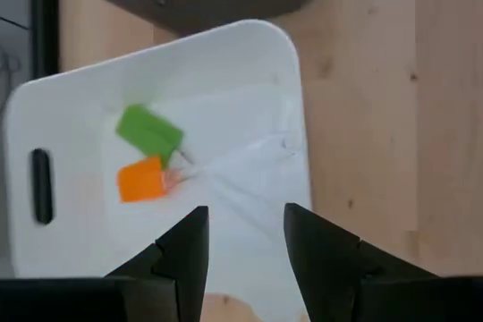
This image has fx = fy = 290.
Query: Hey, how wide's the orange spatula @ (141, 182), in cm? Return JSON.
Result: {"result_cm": 3.3}
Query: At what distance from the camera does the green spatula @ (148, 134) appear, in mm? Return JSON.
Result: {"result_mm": 252}
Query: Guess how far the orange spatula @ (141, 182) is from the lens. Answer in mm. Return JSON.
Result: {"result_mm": 251}
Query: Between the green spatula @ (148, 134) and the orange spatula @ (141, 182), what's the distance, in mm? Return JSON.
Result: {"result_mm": 42}
